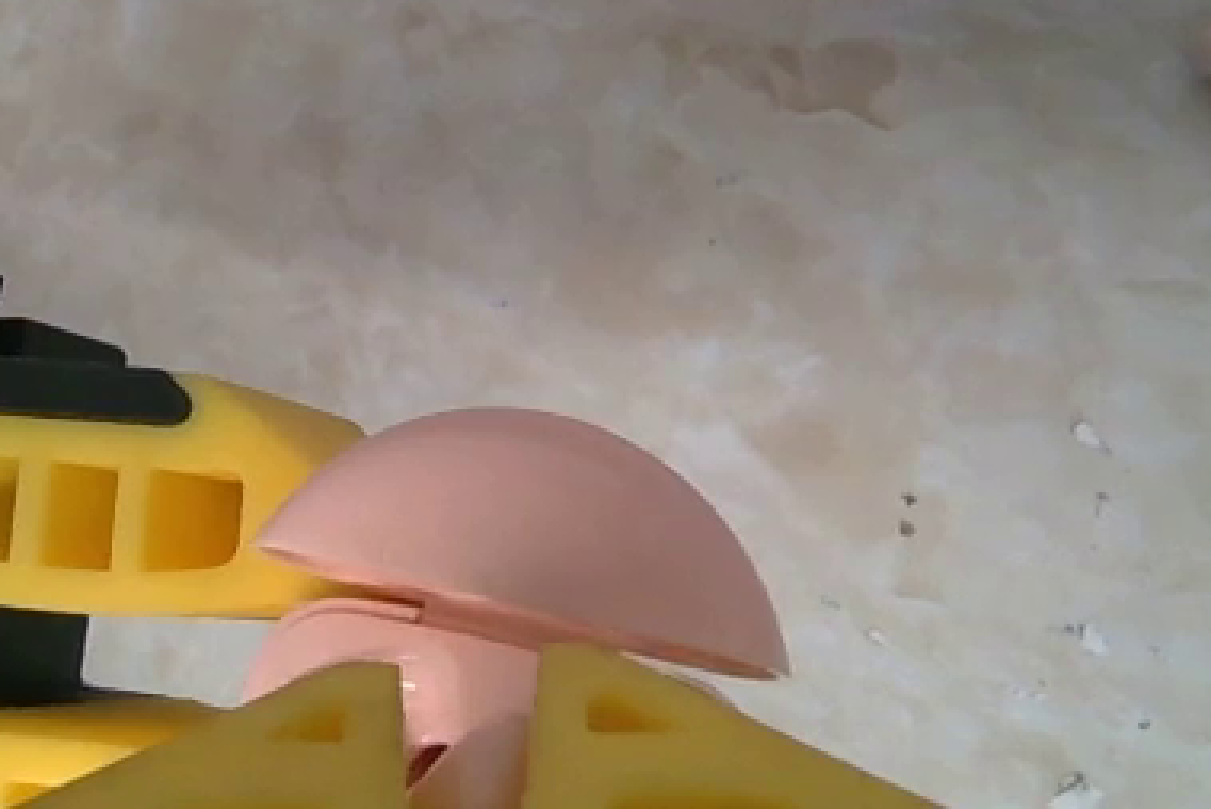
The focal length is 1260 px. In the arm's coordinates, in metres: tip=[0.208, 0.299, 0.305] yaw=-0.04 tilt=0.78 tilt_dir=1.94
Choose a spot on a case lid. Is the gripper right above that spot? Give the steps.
Case lid: pixel (541, 522)
Going straight down, the gripper lands at: (843, 609)
Gap right in the picture ≈ 0.003 m
Gap up in the picture ≈ 0.015 m
Picture right, in the arm's axes = (cos(yaw), sin(yaw)) = (cos(-0.04), sin(-0.04)) = (0.999, -0.040)
Picture up, in the arm's axes = (-sin(yaw), cos(yaw)) = (0.040, 0.999)
Move = gap right × picture right + gap up × picture up = 0.003 × (0.999, -0.040) + 0.015 × (0.040, 0.999) = (0.004, 0.015) m
Goal = tip + move = (0.208, 0.299) + (0.004, 0.015) = (0.212, 0.314) m
Distance to move = √(0.004² + 0.015²) = 0.016 m
Lined up (within 0.02 m)? 0.016 < 0.02, so yes
